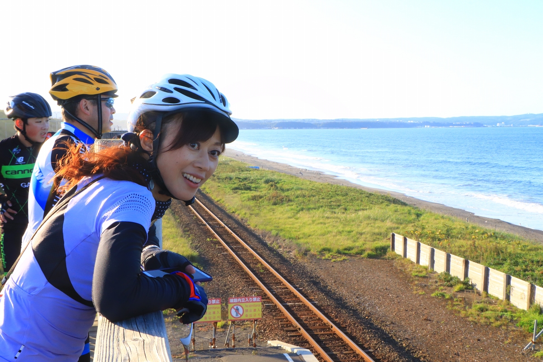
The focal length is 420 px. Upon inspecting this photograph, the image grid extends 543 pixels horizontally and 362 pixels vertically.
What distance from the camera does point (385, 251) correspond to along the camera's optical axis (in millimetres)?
16859

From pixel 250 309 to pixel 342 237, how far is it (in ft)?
34.1

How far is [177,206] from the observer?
23.3 meters

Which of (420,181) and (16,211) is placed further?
(420,181)

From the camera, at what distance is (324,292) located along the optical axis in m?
11.9

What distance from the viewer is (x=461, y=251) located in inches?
671

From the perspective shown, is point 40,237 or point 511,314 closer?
point 40,237

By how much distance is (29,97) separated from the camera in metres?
3.92

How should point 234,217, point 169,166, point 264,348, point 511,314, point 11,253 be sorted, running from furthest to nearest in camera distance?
point 234,217, point 511,314, point 264,348, point 11,253, point 169,166

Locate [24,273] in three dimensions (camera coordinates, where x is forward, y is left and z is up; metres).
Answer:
(1.42, 0.84, -0.31)

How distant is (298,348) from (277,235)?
10.1m

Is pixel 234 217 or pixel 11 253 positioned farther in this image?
pixel 234 217

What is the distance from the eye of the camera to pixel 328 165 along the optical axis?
7681 cm

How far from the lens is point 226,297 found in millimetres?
10922

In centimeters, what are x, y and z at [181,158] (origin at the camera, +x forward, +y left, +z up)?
(171, 37, 9)

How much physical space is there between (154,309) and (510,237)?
24.9m

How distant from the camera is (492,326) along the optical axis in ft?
34.1

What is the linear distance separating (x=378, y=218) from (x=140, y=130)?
22.6 meters

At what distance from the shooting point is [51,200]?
224 cm

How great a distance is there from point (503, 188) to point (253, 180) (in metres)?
33.8

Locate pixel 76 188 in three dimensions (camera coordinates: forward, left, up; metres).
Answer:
(1.54, 0.72, -0.03)

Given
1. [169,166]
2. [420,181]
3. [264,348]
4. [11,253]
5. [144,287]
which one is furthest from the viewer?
[420,181]

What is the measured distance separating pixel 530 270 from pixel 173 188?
663 inches
